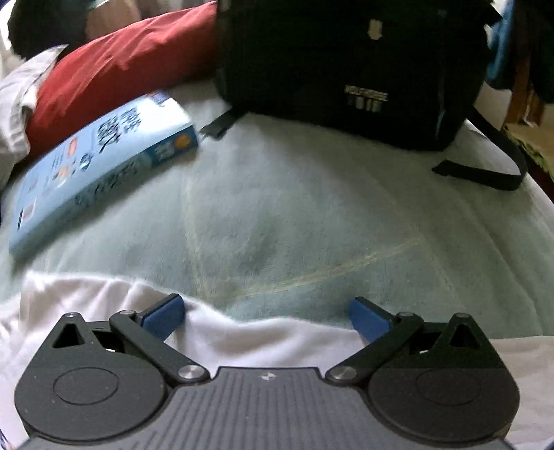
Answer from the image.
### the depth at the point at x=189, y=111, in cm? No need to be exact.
30

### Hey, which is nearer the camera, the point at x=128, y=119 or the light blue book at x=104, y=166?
light blue book at x=104, y=166

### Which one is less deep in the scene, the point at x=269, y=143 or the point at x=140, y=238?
point at x=140, y=238

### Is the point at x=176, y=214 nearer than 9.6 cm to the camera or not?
nope

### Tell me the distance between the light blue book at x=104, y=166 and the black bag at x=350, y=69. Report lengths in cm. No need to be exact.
26

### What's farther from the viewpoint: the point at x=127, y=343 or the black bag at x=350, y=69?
black bag at x=350, y=69

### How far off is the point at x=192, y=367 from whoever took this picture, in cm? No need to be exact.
6

